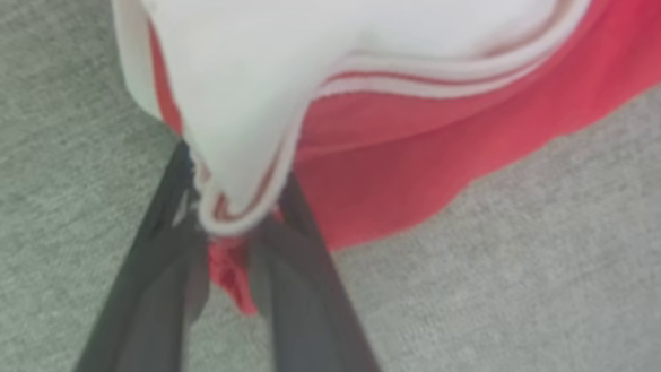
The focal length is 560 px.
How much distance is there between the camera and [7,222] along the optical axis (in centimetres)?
9.7

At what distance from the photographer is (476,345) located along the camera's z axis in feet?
0.486

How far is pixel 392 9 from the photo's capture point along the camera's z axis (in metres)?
0.091

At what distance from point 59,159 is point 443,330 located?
0.097 metres

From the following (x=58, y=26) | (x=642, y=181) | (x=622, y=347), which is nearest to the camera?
(x=58, y=26)

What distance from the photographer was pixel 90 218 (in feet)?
0.334

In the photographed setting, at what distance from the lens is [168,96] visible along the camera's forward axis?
0.091m

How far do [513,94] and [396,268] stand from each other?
0.045m

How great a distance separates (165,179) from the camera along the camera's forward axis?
0.088m

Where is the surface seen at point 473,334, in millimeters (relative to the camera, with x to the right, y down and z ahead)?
(34, 35, 146)

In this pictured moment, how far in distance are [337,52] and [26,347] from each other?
87 mm

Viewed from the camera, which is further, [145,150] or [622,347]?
[622,347]

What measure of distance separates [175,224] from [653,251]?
0.405 feet

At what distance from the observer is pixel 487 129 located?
113 mm

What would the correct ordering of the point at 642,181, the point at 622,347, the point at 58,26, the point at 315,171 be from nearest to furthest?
the point at 58,26
the point at 315,171
the point at 642,181
the point at 622,347

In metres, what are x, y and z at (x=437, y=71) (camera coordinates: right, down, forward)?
(0.019, -0.020, 0.097)

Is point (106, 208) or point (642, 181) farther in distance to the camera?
point (642, 181)

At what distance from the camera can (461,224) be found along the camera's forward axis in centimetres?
12.8

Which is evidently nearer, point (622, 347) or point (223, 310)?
point (223, 310)

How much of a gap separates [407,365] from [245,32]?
9.5 cm

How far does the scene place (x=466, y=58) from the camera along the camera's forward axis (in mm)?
97

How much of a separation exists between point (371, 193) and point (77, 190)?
0.057 m

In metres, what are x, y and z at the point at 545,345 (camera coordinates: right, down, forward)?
(0.055, 0.040, 0.156)
